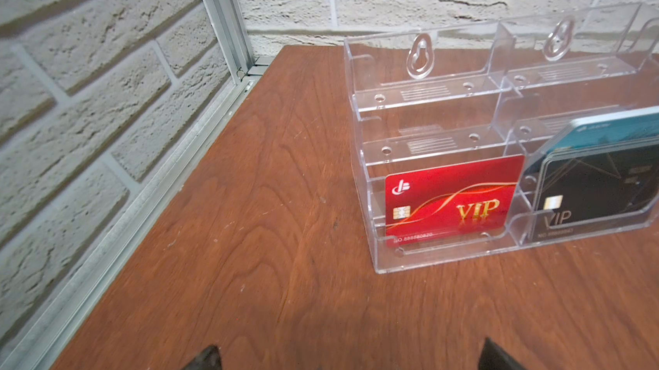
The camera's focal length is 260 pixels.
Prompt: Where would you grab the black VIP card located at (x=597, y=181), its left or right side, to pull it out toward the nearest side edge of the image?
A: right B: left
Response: A

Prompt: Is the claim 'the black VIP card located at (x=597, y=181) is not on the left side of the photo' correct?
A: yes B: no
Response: A

